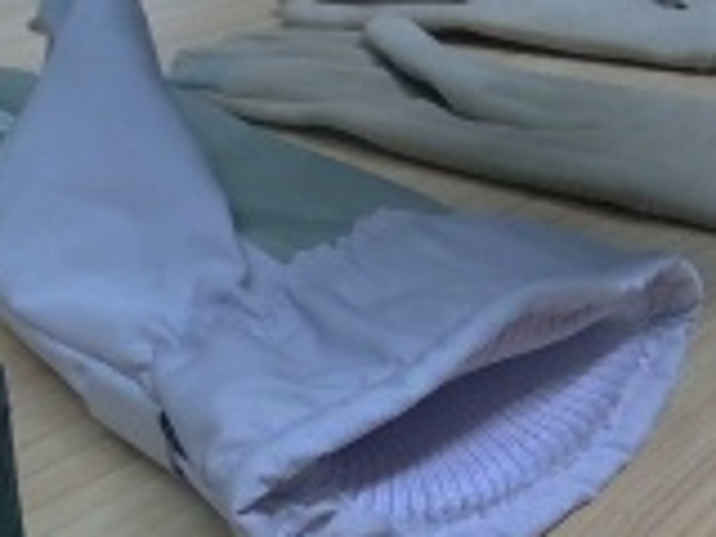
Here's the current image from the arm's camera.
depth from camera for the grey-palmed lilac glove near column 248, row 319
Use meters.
0.184 metres
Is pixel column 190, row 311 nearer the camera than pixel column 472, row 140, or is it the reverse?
pixel column 190, row 311
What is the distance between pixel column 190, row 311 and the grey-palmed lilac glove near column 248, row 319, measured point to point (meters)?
0.013 metres
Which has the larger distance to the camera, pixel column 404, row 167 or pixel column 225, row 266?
pixel column 404, row 167
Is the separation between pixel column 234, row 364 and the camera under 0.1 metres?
no
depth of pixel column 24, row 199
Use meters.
0.218 metres
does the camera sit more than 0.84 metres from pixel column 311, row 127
no
